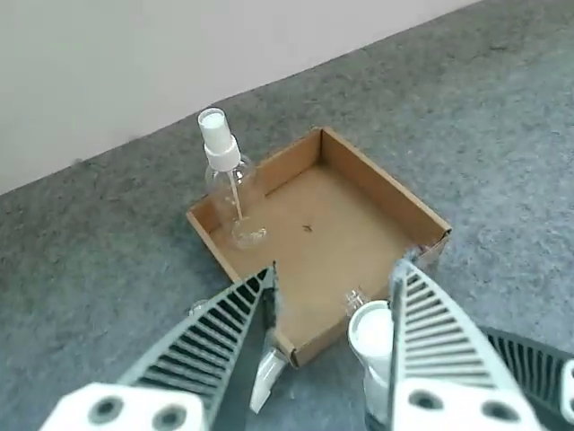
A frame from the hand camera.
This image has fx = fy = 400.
Query: Could you check if the box located at (395, 202) is closer to the camera than 75 centimeters?
Result: yes
Query: Depth estimate for the point at (552, 211), please.
Result: 34.8 centimeters
Query: Does the point at (56, 250) fall at a range of less than 70 centimeters from the camera?
Result: yes
